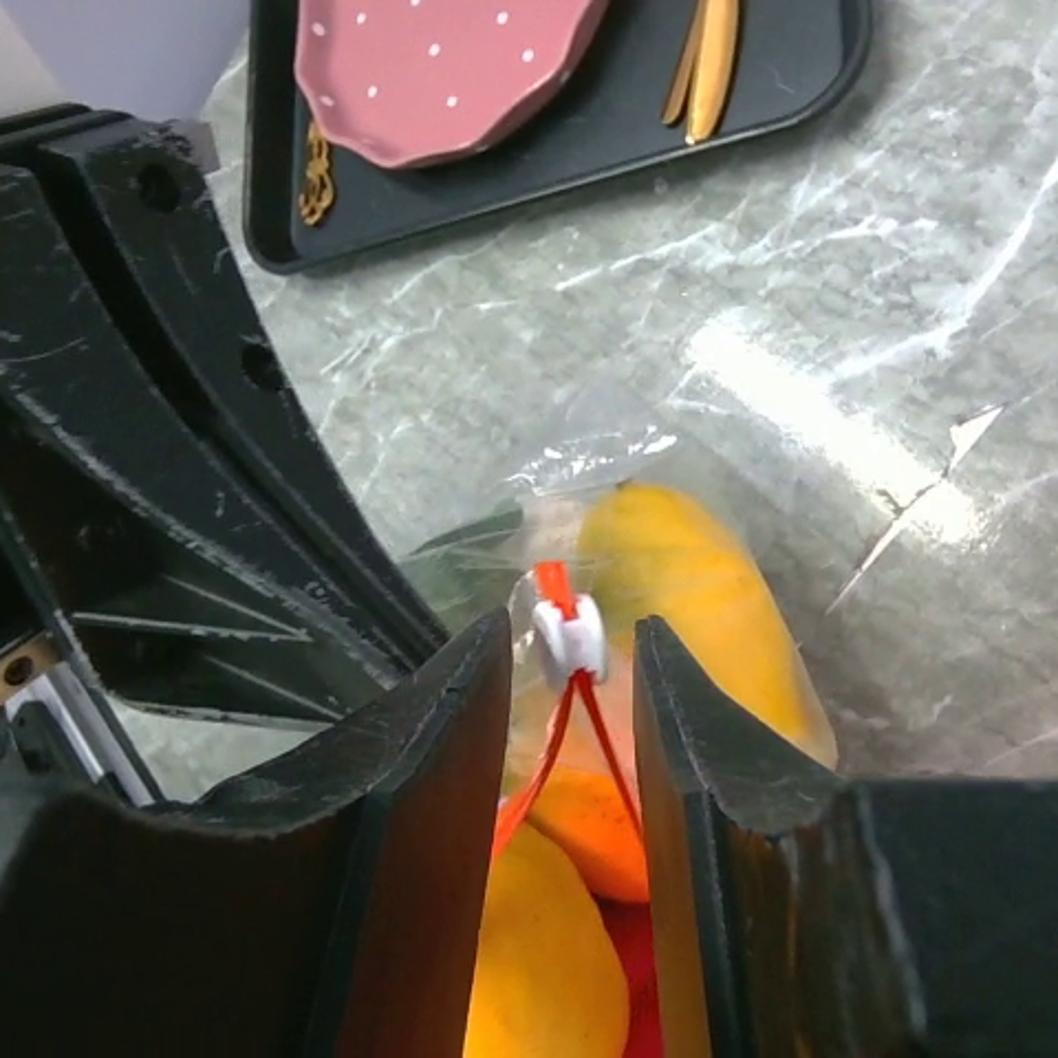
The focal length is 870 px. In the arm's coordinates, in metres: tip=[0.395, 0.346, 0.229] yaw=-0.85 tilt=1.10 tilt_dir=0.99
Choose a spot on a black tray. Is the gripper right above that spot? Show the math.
Black tray: at (805, 49)
Where the gripper would land: (767, 646)
Gap right in the image ≈ -0.001 m
Gap up in the image ≈ 0.253 m
Image right, in the arm's axes = (cos(yaw), sin(yaw)) = (cos(-0.85), sin(-0.85)) = (0.660, -0.751)
Image up, in the arm's axes = (-sin(yaw), cos(yaw)) = (0.751, 0.660)
Move = gap right · image right + gap up · image up = -0.001 · (0.660, -0.751) + 0.253 · (0.751, 0.660) = (0.189, 0.168) m
Target = tip + move = (0.395, 0.346) + (0.189, 0.168) = (0.584, 0.514) m
Distance to move = √(0.189² + 0.168²) = 0.253 m
Lined up (within 0.02 m)? 0.253 ≥ 0.02, so no
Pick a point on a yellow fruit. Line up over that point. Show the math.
Yellow fruit: at (549, 981)
Where the gripper would land: (767, 646)
Gap right in the image ≈ -0.016 m
Gap up in the image ≈ -0.066 m
Image right, in the arm's axes = (cos(yaw), sin(yaw)) = (cos(-0.85), sin(-0.85)) = (0.660, -0.751)
Image up, in the arm's axes = (-sin(yaw), cos(yaw)) = (0.751, 0.660)
Move = gap right · image right + gap up · image up = -0.016 · (0.660, -0.751) + (-0.066) · (0.751, 0.660) = (-0.060, -0.032) m
Target = tip + move = (0.395, 0.346) + (-0.060, -0.032) = (0.335, 0.314) m
Distance to move = √((-0.060)² + (-0.032)²) = 0.068 m
Lined up to begin with (within 0.02 m)? 0.068 ≥ 0.02, so no
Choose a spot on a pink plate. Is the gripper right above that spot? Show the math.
Pink plate: at (413, 82)
Where the gripper would land: (767, 646)
Gap right in the image ≈ -0.204 m
Gap up in the image ≈ 0.296 m
Image right, in the arm's axes = (cos(yaw), sin(yaw)) = (cos(-0.85), sin(-0.85)) = (0.660, -0.751)
Image up, in the arm's axes = (-sin(yaw), cos(yaw)) = (0.751, 0.660)
Move = gap right · image right + gap up · image up = -0.204 · (0.660, -0.751) + 0.296 · (0.751, 0.660) = (0.088, 0.349) m
Target = tip + move = (0.395, 0.346) + (0.088, 0.349) = (0.483, 0.695) m
Distance to move = √(0.088² + 0.349²) = 0.360 m
Lined up (within 0.02 m)? 0.360 ≥ 0.02, so no
